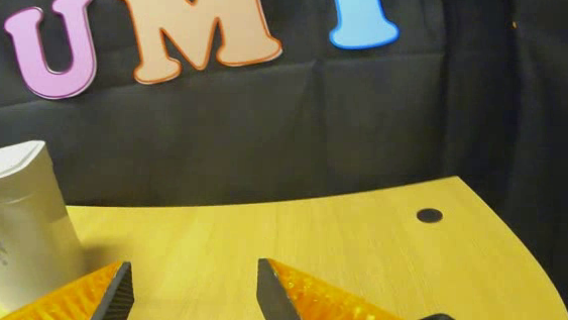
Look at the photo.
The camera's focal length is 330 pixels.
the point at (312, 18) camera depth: 66 cm
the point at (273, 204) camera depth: 74 cm
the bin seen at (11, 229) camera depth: 30 cm
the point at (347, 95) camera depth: 72 cm
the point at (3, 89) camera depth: 68 cm
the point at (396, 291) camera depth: 45 cm
